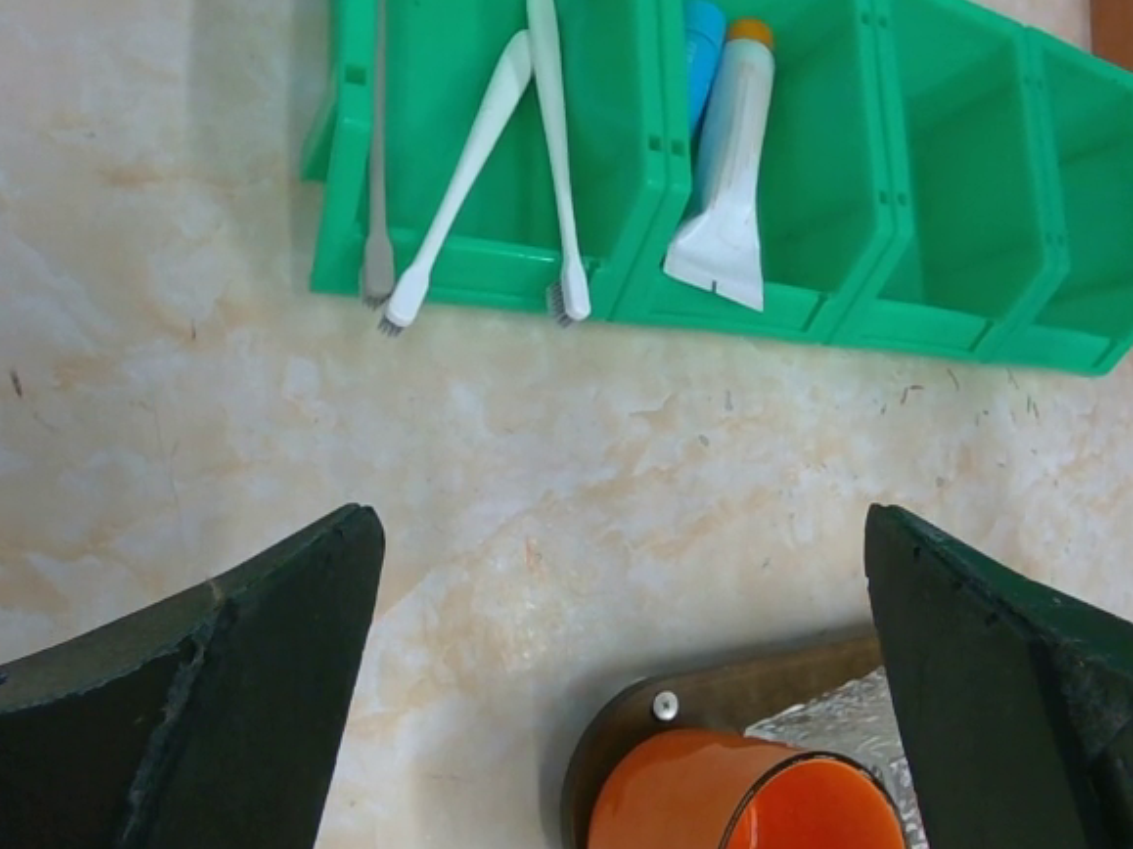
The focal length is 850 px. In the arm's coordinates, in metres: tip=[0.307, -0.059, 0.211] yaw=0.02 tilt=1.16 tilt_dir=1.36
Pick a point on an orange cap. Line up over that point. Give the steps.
Orange cap: at (746, 28)
Where the gripper would land: (375, 575)
Offset right in the image ≈ 0.156 m
Offset up in the image ≈ 0.272 m
Image right, in the arm's axes = (cos(yaw), sin(yaw)) = (cos(0.02), sin(0.02)) = (1.000, 0.020)
Image up, in the arm's axes = (-sin(yaw), cos(yaw)) = (-0.020, 1.000)
Move = offset right × image right + offset up × image up = 0.156 × (1.000, 0.020) + 0.272 × (-0.020, 1.000) = (0.151, 0.275) m
Goal = tip + move = (0.307, -0.059) + (0.151, 0.275) = (0.458, 0.216) m
Distance to move = √(0.151² + 0.275²) = 0.314 m
Lined up to begin with (within 0.02 m)? 0.314 ≥ 0.02, so no
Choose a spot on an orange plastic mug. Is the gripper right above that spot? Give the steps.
Orange plastic mug: at (779, 834)
Where the gripper would land: (375, 575)
Offset right in the image ≈ 0.151 m
Offset up in the image ≈ -0.098 m
Image right, in the arm's axes = (cos(yaw), sin(yaw)) = (cos(0.02), sin(0.02)) = (1.000, 0.020)
Image up, in the arm's axes = (-sin(yaw), cos(yaw)) = (-0.020, 1.000)
Move = offset right × image right + offset up × image up = 0.151 × (1.000, 0.020) + (-0.098) × (-0.020, 1.000) = (0.153, -0.095) m
Goal = tip + move = (0.307, -0.059) + (0.153, -0.095) = (0.460, -0.154) m
Distance to move = √(0.153² + (-0.095)²) = 0.180 m
Lined up (within 0.02 m)? 0.180 ≥ 0.02, so no
